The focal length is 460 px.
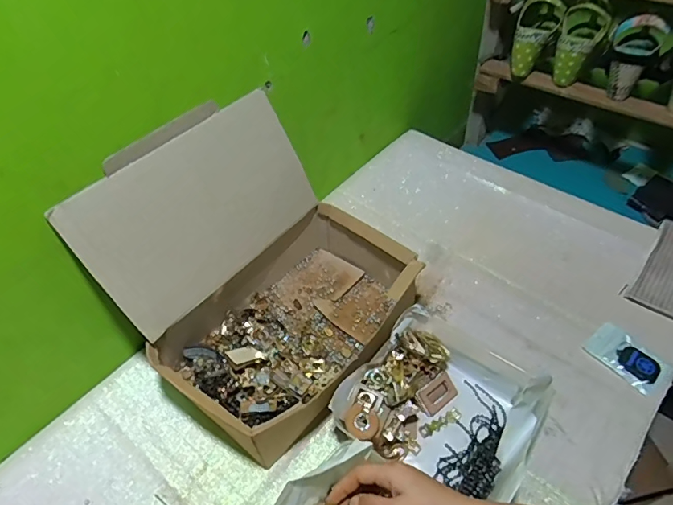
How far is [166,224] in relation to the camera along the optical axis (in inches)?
22.53

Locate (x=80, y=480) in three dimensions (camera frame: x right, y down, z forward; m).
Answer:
(-0.314, 0.279, 0.562)

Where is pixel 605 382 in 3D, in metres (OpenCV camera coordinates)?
(0.351, 0.169, 0.597)

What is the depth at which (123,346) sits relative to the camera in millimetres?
653

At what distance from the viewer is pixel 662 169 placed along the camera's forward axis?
1.029 meters

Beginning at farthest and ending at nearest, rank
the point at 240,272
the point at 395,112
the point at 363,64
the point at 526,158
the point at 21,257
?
1. the point at 526,158
2. the point at 395,112
3. the point at 363,64
4. the point at 240,272
5. the point at 21,257

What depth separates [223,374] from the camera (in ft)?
1.976

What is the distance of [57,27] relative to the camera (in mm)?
413

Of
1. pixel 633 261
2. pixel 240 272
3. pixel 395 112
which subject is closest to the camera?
pixel 240 272

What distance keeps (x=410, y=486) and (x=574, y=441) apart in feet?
0.952

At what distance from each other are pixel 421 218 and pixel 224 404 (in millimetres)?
459

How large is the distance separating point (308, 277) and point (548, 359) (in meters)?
0.372

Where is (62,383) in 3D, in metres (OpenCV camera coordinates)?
(-0.360, 0.172, 0.602)

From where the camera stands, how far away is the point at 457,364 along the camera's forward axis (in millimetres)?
628

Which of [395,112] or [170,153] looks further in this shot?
[395,112]

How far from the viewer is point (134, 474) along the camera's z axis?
1.855 ft

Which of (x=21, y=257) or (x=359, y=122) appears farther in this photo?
(x=359, y=122)

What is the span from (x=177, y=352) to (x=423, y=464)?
35.3cm

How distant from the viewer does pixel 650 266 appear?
0.703m

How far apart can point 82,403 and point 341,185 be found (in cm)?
55.6

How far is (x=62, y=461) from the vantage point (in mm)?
577

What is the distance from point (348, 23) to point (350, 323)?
0.458 meters

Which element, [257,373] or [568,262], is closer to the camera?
[257,373]
